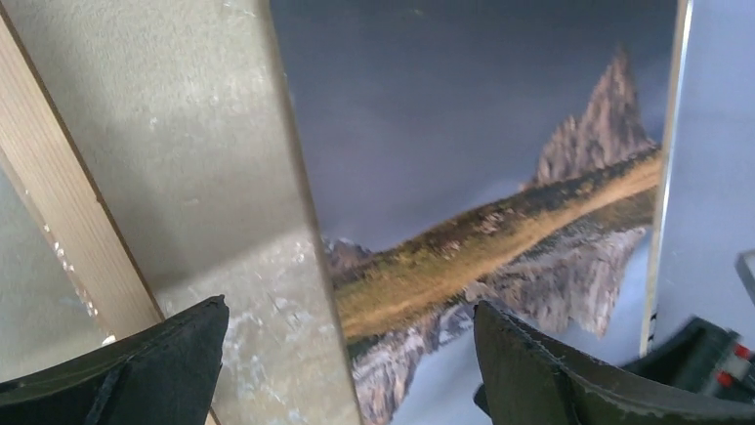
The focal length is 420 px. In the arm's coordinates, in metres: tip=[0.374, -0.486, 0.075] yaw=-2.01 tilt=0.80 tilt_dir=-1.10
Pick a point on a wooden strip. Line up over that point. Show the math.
Wooden strip: at (0, 90)
Where the gripper would land: (295, 269)
Offset right in the picture ≈ -0.091 m
Offset up in the picture ≈ 0.071 m
Picture right, in the arm's axes = (cos(yaw), sin(yaw)) = (cos(-2.01), sin(-2.01)) = (-0.425, -0.905)
Picture up, in the arm's axes = (-sin(yaw), cos(yaw)) = (0.905, -0.425)
Move = offset right × picture right + offset up × picture up = -0.091 × (-0.425, -0.905) + 0.071 × (0.905, -0.425) = (0.103, 0.052) m
Goal = tip + move = (0.374, -0.486) + (0.103, 0.052) = (0.477, -0.434) m
Length of the move = √(0.103² + 0.052²) = 0.115 m
Already lined up (within 0.02 m)? 0.115 ≥ 0.02, so no
